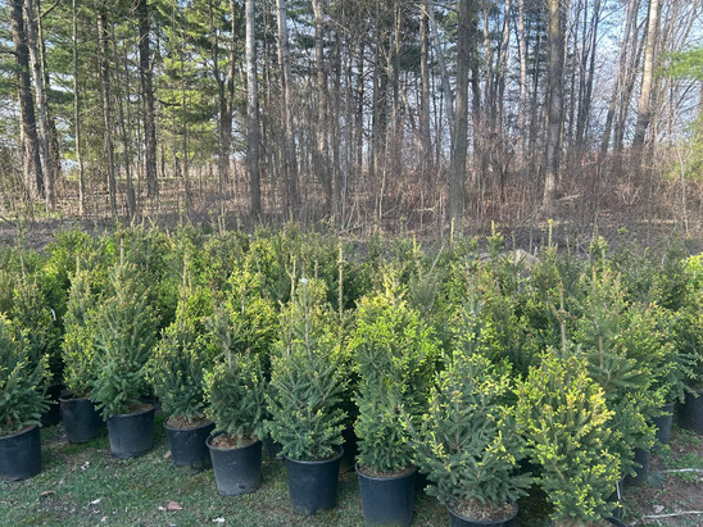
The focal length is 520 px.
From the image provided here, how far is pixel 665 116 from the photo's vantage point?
615 inches

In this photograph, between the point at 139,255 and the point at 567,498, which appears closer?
the point at 567,498

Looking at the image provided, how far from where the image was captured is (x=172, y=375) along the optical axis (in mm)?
3779

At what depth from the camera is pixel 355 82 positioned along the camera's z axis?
80.0 ft

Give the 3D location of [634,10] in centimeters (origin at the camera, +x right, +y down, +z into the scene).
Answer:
(1318, -1178, 2423)

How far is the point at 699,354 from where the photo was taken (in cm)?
447

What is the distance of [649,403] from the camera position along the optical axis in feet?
9.62

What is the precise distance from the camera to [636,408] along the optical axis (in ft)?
9.28

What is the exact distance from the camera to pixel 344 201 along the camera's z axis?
12.7 meters

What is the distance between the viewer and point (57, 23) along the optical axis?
18319 mm

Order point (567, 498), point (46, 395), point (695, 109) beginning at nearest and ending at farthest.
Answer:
point (567, 498) → point (46, 395) → point (695, 109)

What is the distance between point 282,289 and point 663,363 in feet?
11.6

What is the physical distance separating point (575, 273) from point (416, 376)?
2.79 m

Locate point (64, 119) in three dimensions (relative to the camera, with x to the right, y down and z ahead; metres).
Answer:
(-11.63, -5.82, 21.14)

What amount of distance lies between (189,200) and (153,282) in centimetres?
923

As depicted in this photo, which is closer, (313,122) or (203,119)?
(313,122)

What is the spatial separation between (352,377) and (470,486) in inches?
53.6

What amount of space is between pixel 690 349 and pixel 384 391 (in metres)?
3.07

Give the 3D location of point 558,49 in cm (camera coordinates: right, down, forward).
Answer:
(574, -593, 1440)

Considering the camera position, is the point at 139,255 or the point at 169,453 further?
the point at 139,255

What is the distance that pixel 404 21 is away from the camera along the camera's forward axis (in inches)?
780

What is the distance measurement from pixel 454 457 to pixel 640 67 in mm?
24801

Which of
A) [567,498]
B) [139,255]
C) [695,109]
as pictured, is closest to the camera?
[567,498]
